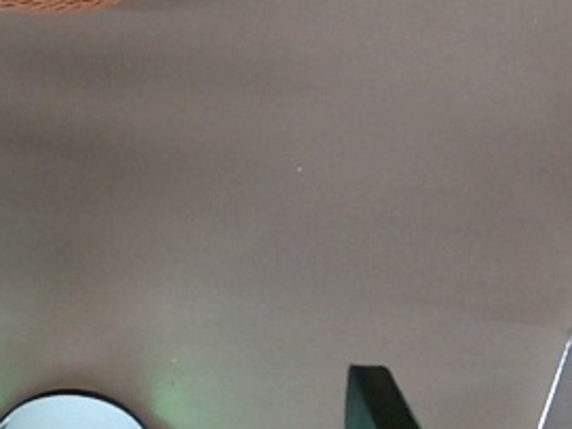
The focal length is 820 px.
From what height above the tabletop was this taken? 540 mm.
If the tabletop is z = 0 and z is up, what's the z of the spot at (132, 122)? 0 mm.
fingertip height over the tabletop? 418 mm.
